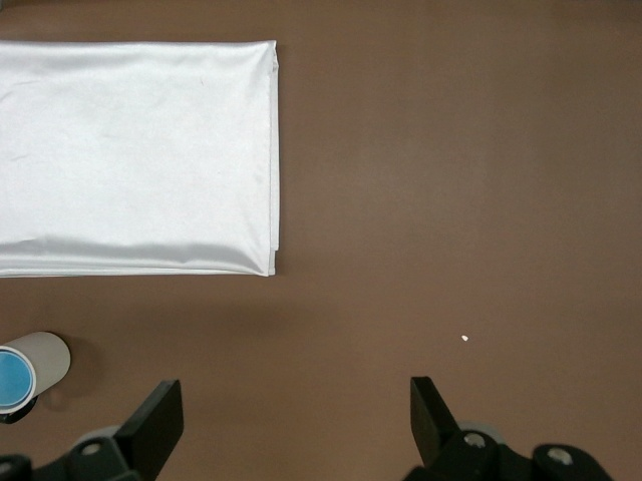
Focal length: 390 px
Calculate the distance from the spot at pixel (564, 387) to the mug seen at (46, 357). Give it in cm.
79.2 cm
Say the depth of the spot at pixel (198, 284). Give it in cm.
60.4 cm
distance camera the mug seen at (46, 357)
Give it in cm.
55.9 cm
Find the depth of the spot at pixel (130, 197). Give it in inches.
23.3 in
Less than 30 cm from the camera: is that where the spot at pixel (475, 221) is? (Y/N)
N
